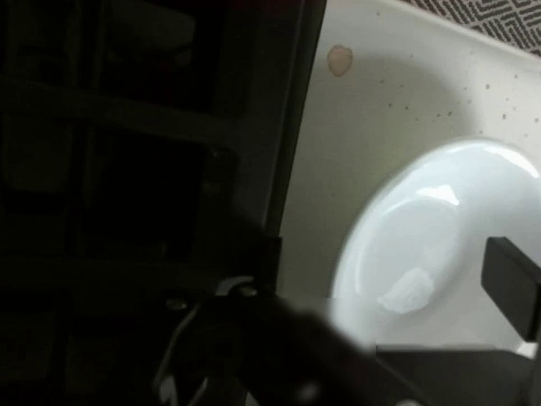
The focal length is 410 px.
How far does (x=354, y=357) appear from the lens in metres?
0.08

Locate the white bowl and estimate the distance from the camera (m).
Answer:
[423,225], 0.206 m

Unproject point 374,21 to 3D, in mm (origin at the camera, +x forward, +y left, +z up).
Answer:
(185, -47, 82)

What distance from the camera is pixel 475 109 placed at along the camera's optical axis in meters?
0.21

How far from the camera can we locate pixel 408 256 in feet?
0.69

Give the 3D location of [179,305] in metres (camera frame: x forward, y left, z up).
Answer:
(0.117, 0.025, -0.029)

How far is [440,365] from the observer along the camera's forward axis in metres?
0.09

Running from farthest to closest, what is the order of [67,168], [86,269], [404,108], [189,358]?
1. [404,108]
2. [67,168]
3. [86,269]
4. [189,358]

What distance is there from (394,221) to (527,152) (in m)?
0.10

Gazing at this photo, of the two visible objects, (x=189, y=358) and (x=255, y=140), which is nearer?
(x=189, y=358)

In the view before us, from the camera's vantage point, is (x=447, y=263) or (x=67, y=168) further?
(x=447, y=263)

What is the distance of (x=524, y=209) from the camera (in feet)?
0.65

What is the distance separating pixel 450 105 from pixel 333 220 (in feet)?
0.28

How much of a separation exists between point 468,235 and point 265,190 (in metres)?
0.12

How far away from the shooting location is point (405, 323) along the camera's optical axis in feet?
0.72

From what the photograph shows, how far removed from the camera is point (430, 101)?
0.667 ft

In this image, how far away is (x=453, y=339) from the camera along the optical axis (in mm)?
221

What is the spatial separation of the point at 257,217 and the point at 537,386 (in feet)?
0.33
